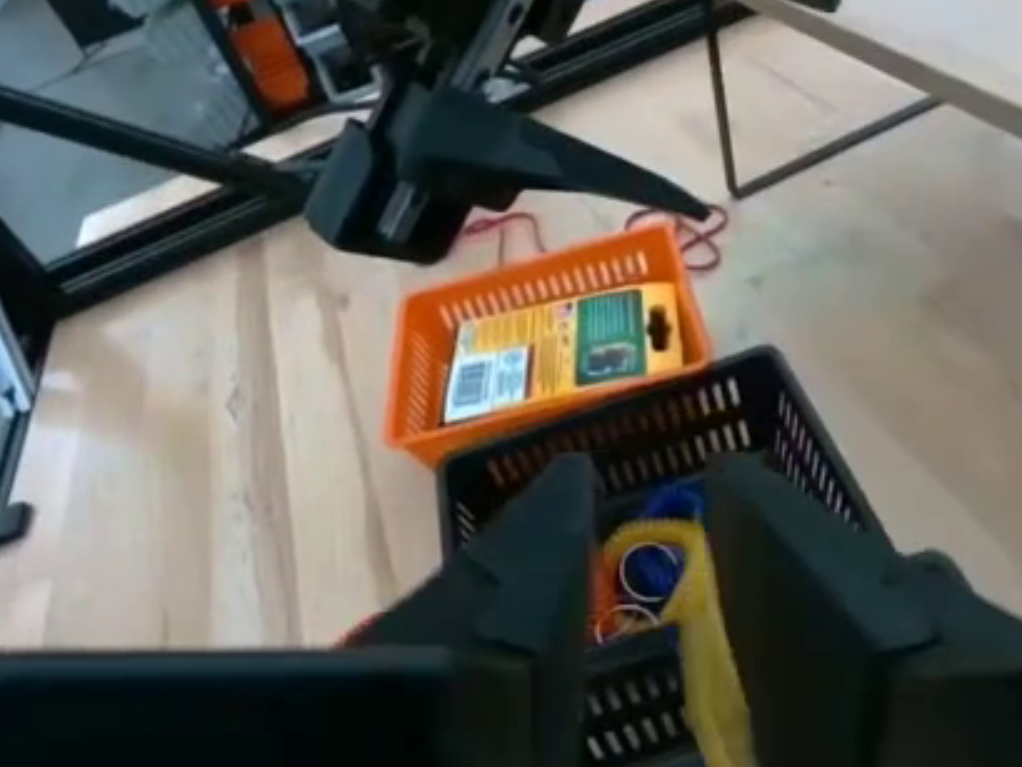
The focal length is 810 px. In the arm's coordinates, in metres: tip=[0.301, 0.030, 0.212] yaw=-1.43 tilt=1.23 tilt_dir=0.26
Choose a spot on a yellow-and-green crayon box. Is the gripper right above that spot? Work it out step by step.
Yellow-and-green crayon box: at (553, 356)
Where the gripper would land: below the picture
Offset right in the picture: about -0.073 m
Offset up in the picture: about 0.226 m
Picture right, in the arm's axes = (cos(yaw), sin(yaw)) = (cos(-1.43), sin(-1.43)) = (0.140, -0.990)
Picture up, in the arm's axes = (-sin(yaw), cos(yaw)) = (0.990, 0.140)
Move = offset right * picture right + offset up * picture up = -0.073 * (0.140, -0.990) + 0.226 * (0.990, 0.140) = (0.214, 0.104) m
Target = tip + move = (0.301, 0.030) + (0.214, 0.104) = (0.515, 0.134) m
Distance to move = sqrt(0.214^2 + 0.104^2) = 0.238 m
Lined up (within 0.02 m)? 0.238 >= 0.02, so no
